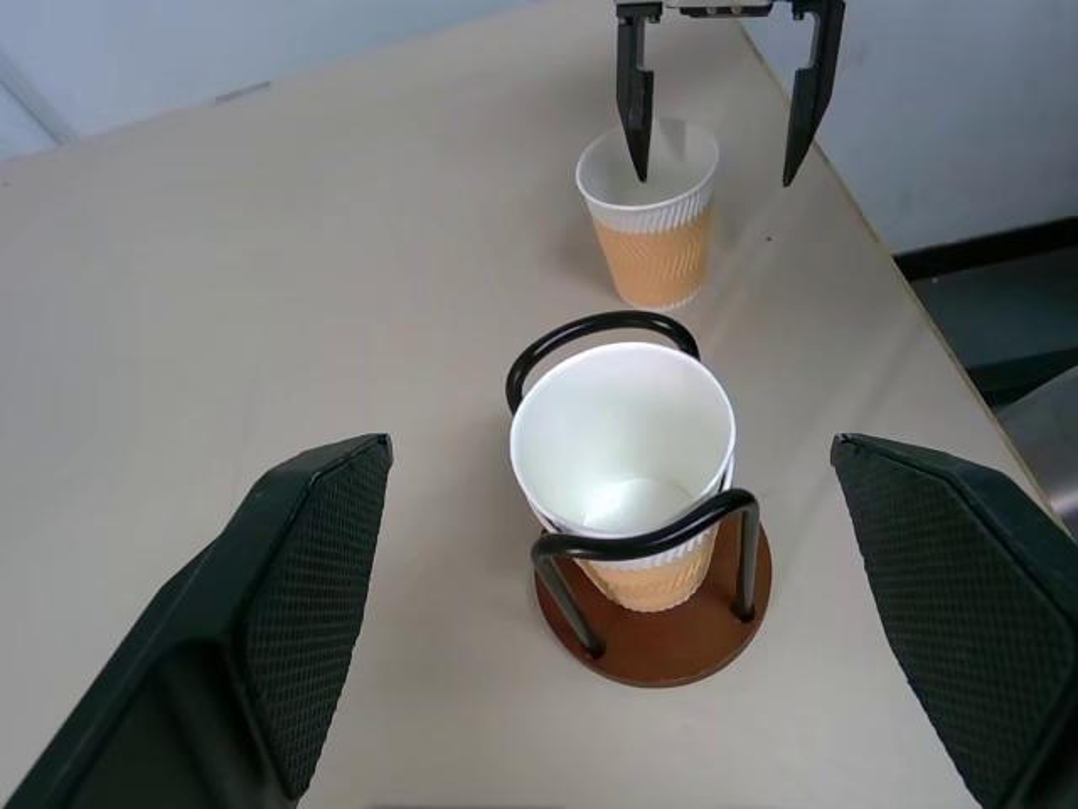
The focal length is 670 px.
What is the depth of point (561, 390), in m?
0.239
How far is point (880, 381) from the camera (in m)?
0.329
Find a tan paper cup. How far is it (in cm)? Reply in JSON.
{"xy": [652, 226], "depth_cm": 32.5}
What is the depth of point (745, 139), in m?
0.448
